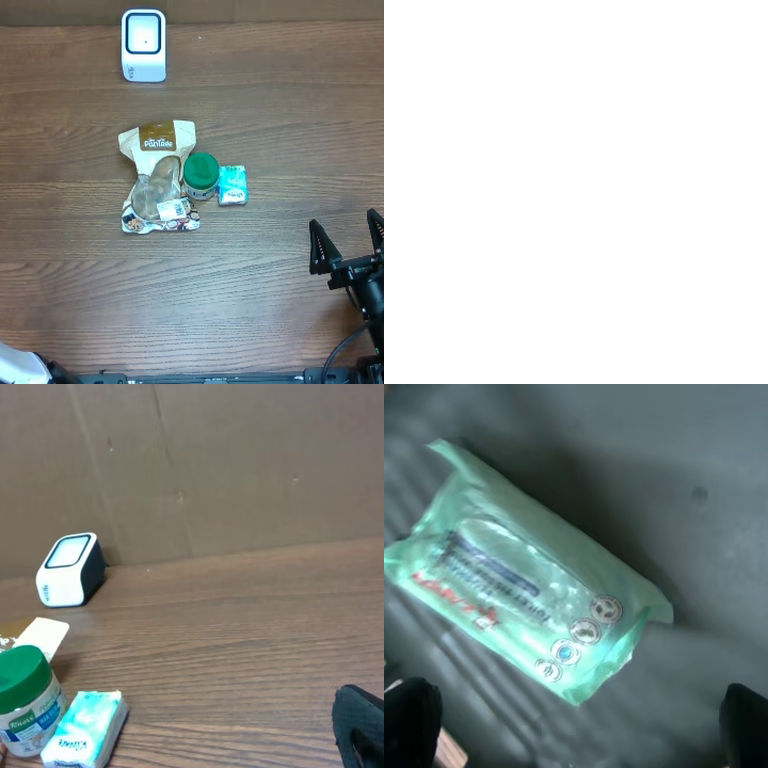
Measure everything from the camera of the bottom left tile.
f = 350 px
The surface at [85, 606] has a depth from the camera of 22 inches.
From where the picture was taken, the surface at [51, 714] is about 12 inches away.
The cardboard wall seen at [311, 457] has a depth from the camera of 21 inches.
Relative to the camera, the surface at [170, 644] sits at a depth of 17 inches.
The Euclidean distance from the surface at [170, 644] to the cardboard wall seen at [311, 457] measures 14 inches.
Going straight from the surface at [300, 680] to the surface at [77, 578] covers 15 inches.
